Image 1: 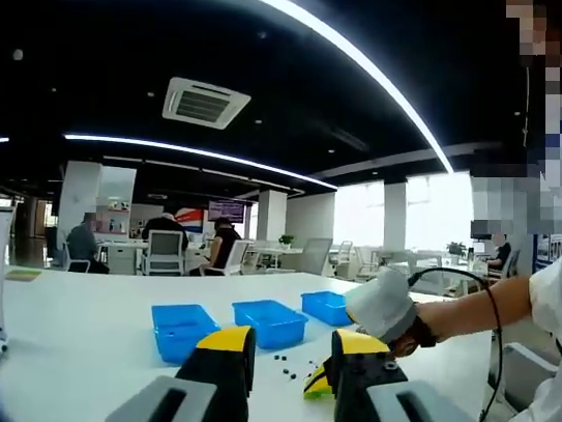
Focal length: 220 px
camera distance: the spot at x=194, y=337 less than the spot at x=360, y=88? yep
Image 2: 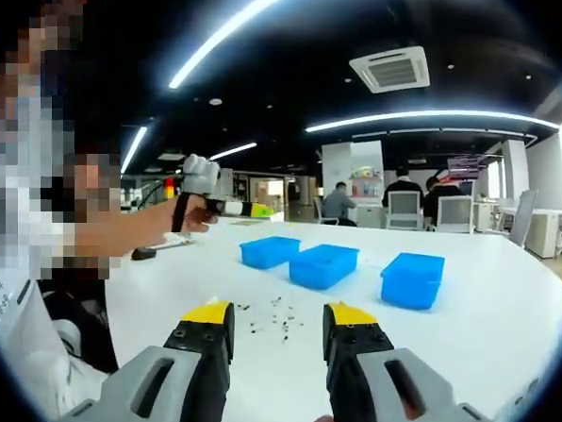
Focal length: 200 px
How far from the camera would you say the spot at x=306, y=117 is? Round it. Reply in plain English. The spot at x=306, y=117 sits 378 cm from the camera.
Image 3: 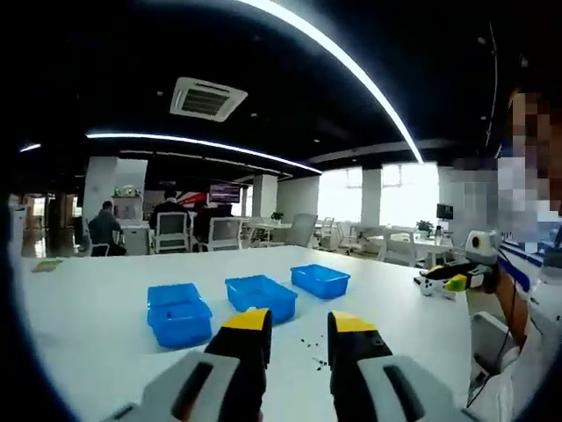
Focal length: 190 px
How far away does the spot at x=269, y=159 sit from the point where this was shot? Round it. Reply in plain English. Looking through the camera, the spot at x=269, y=159 is about 472 cm away.
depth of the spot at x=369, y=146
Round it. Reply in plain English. The z-distance from the camera to the spot at x=369, y=146 is 386 cm.
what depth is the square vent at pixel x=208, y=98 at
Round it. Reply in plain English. By my estimate, the square vent at pixel x=208, y=98 is 176 cm from the camera.
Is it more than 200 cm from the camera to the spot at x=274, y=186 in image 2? yep
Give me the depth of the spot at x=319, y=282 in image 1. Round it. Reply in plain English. The distance between the camera and the spot at x=319, y=282 in image 1 comes out to 114 cm.
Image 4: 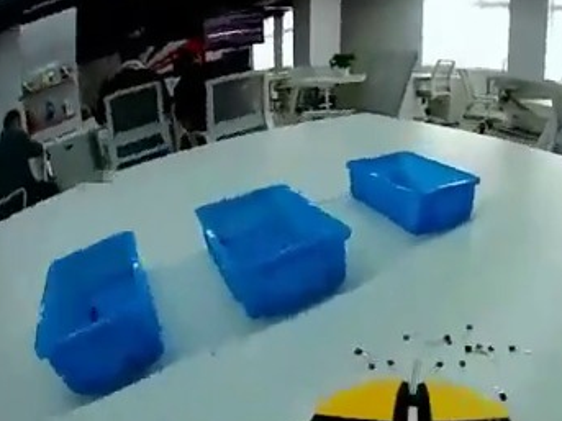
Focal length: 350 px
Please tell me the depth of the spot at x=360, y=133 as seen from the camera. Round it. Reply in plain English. The distance between the lens and the spot at x=360, y=133 is 95 cm.
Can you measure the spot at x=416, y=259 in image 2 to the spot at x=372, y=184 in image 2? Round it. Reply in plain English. Going straight from the spot at x=416, y=259 in image 2 to the spot at x=372, y=184 in image 2 covers 379 cm.
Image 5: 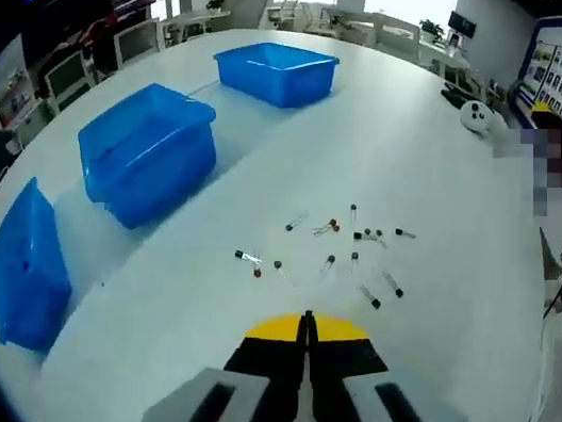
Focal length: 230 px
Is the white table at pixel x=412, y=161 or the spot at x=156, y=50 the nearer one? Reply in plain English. Between the spot at x=156, y=50 and the white table at pixel x=412, y=161, the nearer to the camera turns out to be the white table at pixel x=412, y=161.
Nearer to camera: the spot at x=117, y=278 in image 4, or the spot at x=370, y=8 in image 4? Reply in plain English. When the spot at x=117, y=278 in image 4 and the spot at x=370, y=8 in image 4 are compared by distance to the camera, the closer is the spot at x=117, y=278 in image 4.
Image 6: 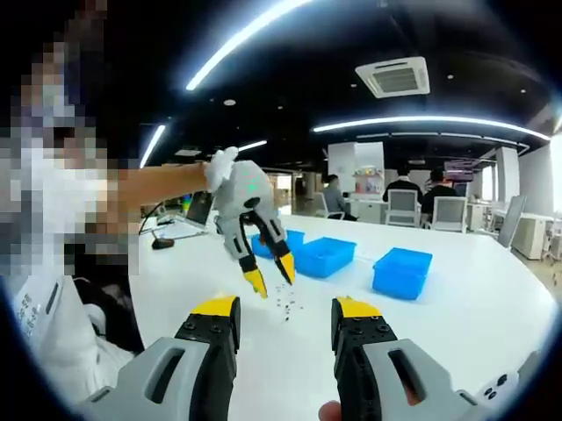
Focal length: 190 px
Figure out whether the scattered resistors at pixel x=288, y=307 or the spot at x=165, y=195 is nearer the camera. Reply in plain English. For the spot at x=165, y=195 versus the scattered resistors at pixel x=288, y=307, closer to the camera is the spot at x=165, y=195.
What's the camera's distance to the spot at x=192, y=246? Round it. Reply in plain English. In this image, the depth of the spot at x=192, y=246 is roughly 68 cm.
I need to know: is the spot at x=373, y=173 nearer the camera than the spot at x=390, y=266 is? nope
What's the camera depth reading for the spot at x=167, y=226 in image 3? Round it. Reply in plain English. From where the picture was taken, the spot at x=167, y=226 in image 3 is about 209 cm away.
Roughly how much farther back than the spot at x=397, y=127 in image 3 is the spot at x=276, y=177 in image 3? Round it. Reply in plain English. Seen from the camera, the spot at x=276, y=177 in image 3 lies further off than the spot at x=397, y=127 in image 3 by about 303 cm.
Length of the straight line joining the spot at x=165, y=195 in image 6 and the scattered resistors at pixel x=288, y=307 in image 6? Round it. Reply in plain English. As the crow flies, the spot at x=165, y=195 in image 6 to the scattered resistors at pixel x=288, y=307 in image 6 is 30 cm.
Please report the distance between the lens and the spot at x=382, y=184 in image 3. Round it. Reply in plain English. By my estimate, the spot at x=382, y=184 in image 3 is 446 cm from the camera.
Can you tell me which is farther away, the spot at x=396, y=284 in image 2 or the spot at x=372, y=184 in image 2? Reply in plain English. Of the spot at x=396, y=284 in image 2 and the spot at x=372, y=184 in image 2, the camera is farther from the spot at x=372, y=184 in image 2.
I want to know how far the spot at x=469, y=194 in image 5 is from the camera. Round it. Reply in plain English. The scene depth at the spot at x=469, y=194 in image 5 is 19 cm.
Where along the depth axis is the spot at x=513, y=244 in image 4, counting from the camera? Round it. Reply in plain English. In camera coordinates, the spot at x=513, y=244 in image 4 has a depth of 34 cm.
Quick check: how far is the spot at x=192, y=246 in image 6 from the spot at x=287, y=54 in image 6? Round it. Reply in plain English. The real-world distance between the spot at x=192, y=246 in image 6 and the spot at x=287, y=54 in image 6 is approximately 238 cm.
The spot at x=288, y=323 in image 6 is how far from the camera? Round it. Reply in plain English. From where the picture was taken, the spot at x=288, y=323 in image 6 is about 27 cm away.
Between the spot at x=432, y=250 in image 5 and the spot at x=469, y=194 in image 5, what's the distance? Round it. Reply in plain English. As the crow flies, the spot at x=432, y=250 in image 5 to the spot at x=469, y=194 in image 5 is 11 cm.
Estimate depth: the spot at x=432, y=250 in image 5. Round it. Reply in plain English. The distance from the camera to the spot at x=432, y=250 in image 5 is 15 cm.
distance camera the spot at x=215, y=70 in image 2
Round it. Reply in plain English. Relative to the camera, the spot at x=215, y=70 in image 2 sits at a depth of 213 cm.
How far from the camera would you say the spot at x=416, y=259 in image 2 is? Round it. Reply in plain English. The distance between the lens and the spot at x=416, y=259 in image 2 is 40 cm.
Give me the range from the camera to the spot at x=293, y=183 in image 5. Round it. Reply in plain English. The distance between the camera and the spot at x=293, y=183 in image 5 comes out to 19 cm.
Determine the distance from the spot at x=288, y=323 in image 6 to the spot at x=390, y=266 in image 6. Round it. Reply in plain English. The distance separating the spot at x=288, y=323 in image 6 and the spot at x=390, y=266 in image 6 is roughly 34 cm.
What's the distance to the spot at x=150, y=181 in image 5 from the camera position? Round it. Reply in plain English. The estimated depth of the spot at x=150, y=181 in image 5 from the camera is 16 cm.
